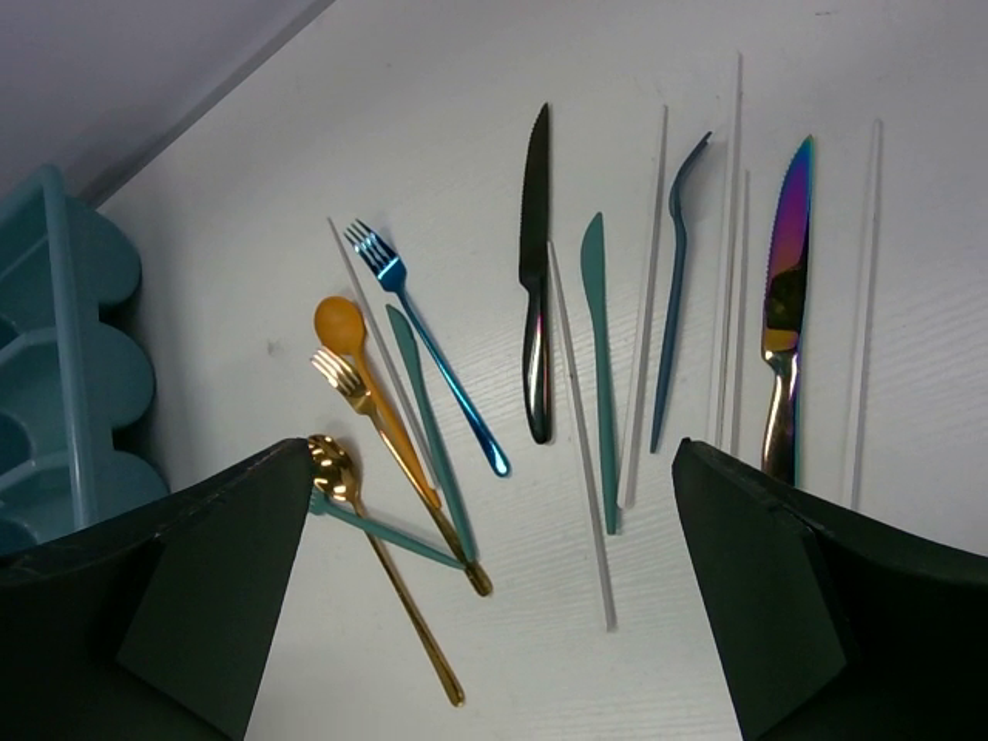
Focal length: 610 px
[request] Work out how far left or right the black knife at (533, 280) is from the claw.
[A] 3 cm right [B] 3 cm left
[reply] A
[request] Please tell me the depth of the blue fork as seen from the camera.
[A] 19 cm [B] 41 cm
[reply] B
[request] From the tips of the fingers, how far forward along the approach axis is the iridescent purple knife at (788, 261)?
[A] 4 cm [B] 8 cm [C] 16 cm
[reply] C
[request] What is the distance that the fingertips are from the gold spoon?
[A] 30 cm [B] 47 cm
[reply] A
[request] How much lateral travel brings the tool tip in line with the teal knife at (601, 357)?
[A] 6 cm right [B] 6 cm left
[reply] A
[request] Tell me the along-axis distance from the gripper's tips to the teal knife at (601, 357).
[A] 16 cm [B] 26 cm [C] 9 cm [D] 44 cm
[reply] A
[request] how much to nudge the hand left or right for the iridescent purple knife at (788, 261)
[A] 15 cm left [B] 15 cm right
[reply] B
[request] What is the forward (approach-axis) distance from the jaw tips to the black knife at (533, 280)?
[A] 11 cm [B] 21 cm
[reply] B
